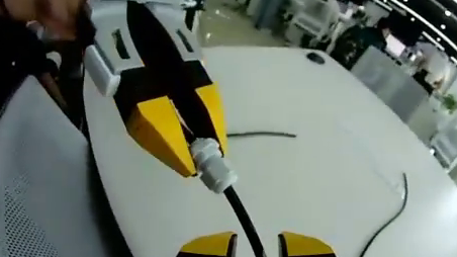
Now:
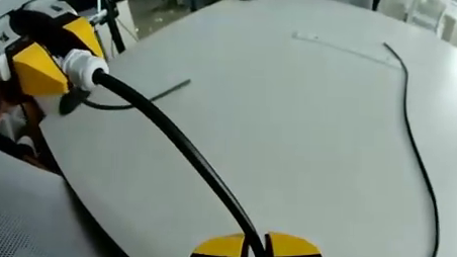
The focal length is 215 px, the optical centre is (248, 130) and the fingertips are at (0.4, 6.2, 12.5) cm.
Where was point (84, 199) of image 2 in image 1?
[103, 179]
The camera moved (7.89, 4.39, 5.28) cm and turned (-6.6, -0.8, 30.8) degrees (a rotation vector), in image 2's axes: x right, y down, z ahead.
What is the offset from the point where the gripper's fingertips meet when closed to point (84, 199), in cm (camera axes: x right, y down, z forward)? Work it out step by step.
Same point in image 1: (103, 179)
Lens distortion: too large to triangulate
Depth by eye ≈ 22.8 cm
Right of the camera ≈ -23.5 cm
Down from the camera ≈ 9.9 cm
From the fingertips = (right, down, depth) − fingertips = (-23.5, 9.9, 22.8) − (0.4, 6.2, 12.5) = (-23.9, 3.7, 10.3) cm
Between the fingers? no
